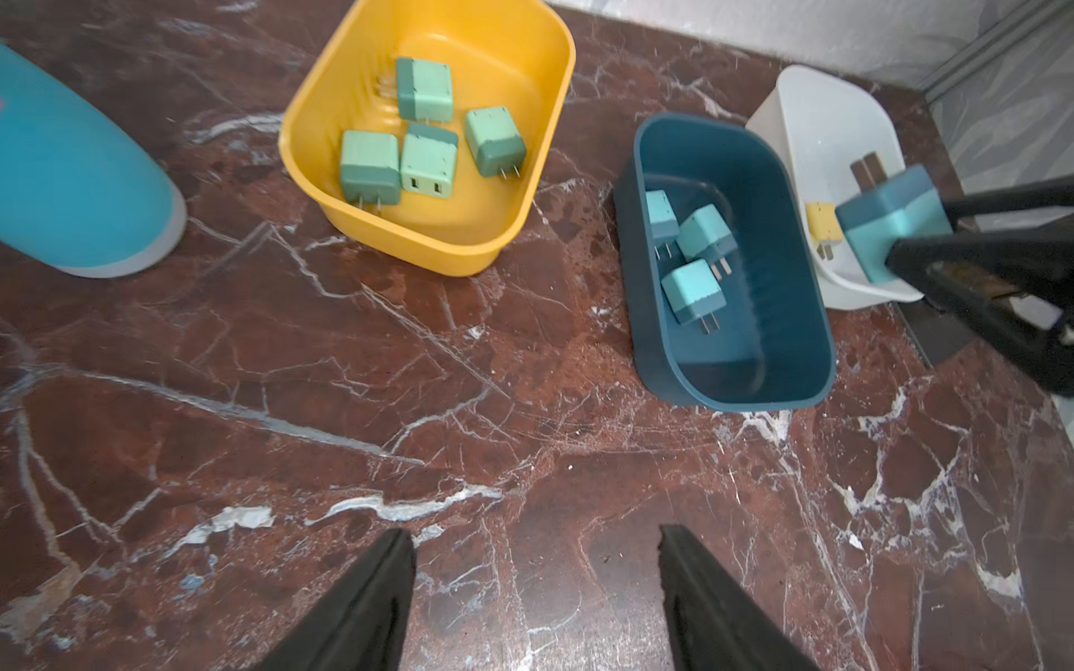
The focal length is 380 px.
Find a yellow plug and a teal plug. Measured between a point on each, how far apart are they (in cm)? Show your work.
Yellow plug: pixel (825, 229), depth: about 40.6 cm
Teal plug: pixel (691, 289), depth: about 33.3 cm
Offset across the image: about 18.9 cm
Depth offset = 40.6 - 33.3 = 7.3 cm
Total distance = sqrt(offset across the image^2 + depth offset^2) = sqrt(18.9^2 + 7.3^2) = 20.3 cm
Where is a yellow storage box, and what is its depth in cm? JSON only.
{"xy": [505, 45], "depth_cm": 35.8}
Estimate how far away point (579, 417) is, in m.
0.305
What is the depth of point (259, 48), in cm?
31.5
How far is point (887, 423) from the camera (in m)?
0.395
